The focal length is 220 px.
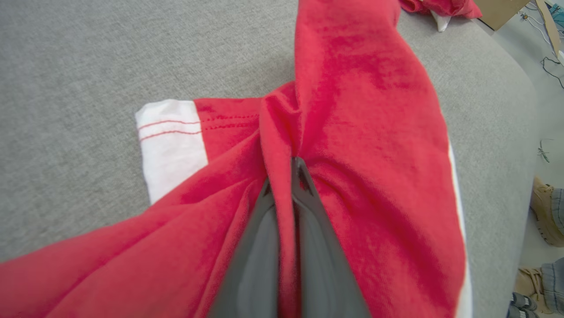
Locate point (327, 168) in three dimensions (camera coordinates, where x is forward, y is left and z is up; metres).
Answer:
(0.101, -0.021, -0.008)

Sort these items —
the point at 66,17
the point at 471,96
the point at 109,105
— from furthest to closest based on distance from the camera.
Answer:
the point at 471,96, the point at 66,17, the point at 109,105

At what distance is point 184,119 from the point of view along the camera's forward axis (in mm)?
109

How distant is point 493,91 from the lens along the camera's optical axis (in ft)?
0.775

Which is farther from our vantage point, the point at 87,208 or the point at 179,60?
the point at 179,60

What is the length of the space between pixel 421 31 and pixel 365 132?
0.221 m

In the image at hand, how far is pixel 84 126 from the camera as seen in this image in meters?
0.098

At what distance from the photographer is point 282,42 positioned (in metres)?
0.161

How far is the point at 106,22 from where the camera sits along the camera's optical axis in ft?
0.428

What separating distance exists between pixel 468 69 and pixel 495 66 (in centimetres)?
8.3

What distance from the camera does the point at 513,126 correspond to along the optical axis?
0.735 feet

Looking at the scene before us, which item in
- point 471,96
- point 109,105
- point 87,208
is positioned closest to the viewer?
point 87,208

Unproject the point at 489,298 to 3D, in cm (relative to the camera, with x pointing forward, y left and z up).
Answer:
(12.8, -13.1, -9.4)

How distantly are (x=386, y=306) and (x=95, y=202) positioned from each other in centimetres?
12.1

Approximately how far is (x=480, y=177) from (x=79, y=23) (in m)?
0.302

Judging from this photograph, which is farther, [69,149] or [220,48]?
[220,48]

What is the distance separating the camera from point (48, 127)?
93 millimetres

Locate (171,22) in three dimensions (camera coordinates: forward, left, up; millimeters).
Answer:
(143, 75, 86)

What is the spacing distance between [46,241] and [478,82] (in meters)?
0.362

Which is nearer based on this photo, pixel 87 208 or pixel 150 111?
pixel 87 208

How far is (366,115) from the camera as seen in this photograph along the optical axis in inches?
4.00

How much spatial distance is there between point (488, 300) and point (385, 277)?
0.366 ft

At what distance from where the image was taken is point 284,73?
14.6 centimetres
